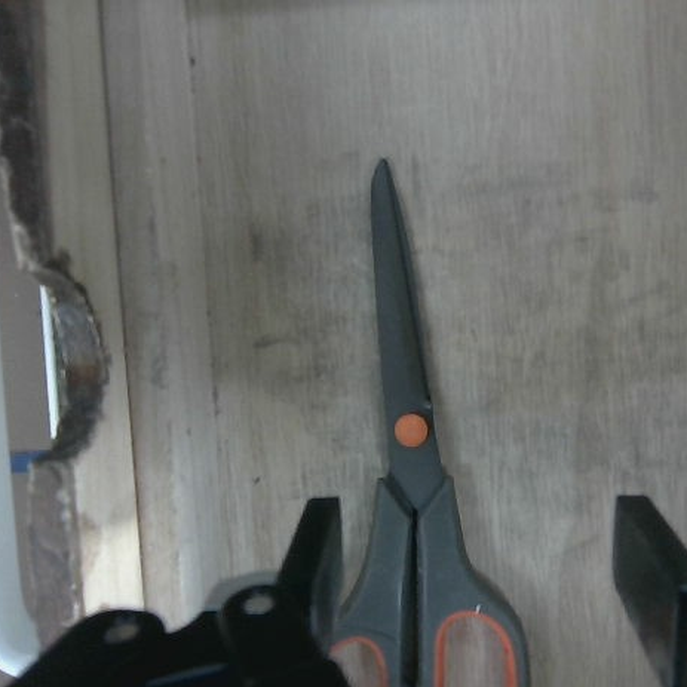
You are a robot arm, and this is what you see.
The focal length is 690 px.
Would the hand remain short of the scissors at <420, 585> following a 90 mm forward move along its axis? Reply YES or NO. NO
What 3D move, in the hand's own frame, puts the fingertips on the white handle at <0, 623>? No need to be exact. Left 0.12 m, down 0.03 m, forward 0.01 m
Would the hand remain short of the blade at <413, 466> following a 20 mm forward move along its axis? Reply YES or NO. YES
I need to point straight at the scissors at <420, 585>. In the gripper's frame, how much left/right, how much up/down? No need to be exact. Left 0.02 m, down 0.04 m
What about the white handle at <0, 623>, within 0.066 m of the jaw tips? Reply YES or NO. NO
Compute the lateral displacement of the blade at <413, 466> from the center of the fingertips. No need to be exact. Left 0.02 m
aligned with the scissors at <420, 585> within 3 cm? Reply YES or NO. NO
